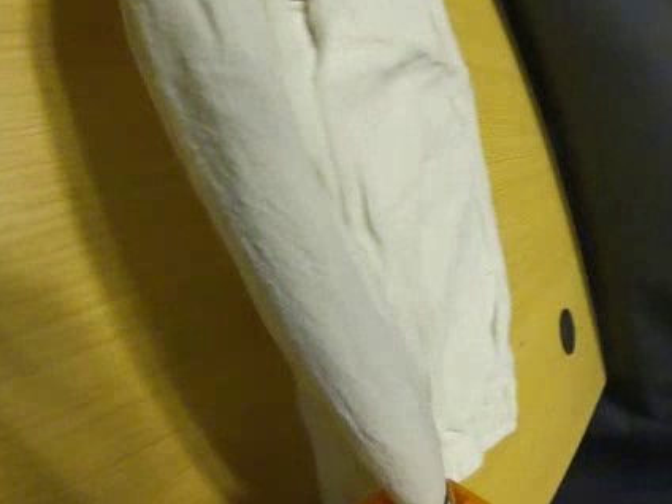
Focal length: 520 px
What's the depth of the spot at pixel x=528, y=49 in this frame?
61.0 cm.
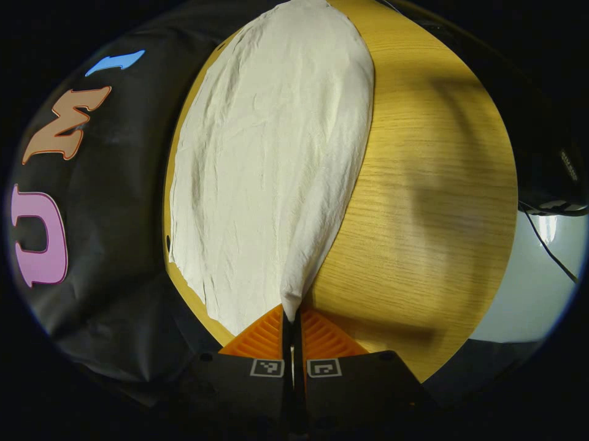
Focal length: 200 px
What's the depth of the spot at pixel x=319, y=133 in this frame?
12.3 cm.
